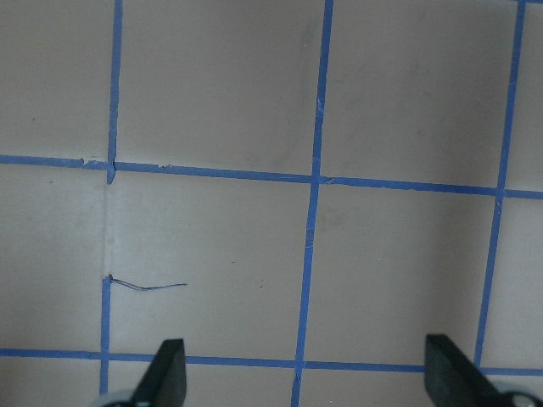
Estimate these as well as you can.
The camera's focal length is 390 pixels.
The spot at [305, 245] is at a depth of 20 in.
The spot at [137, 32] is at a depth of 18 in.
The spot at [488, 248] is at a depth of 20 in.
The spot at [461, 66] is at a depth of 19 in.
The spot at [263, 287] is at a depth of 20 in.
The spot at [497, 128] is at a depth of 19 in.
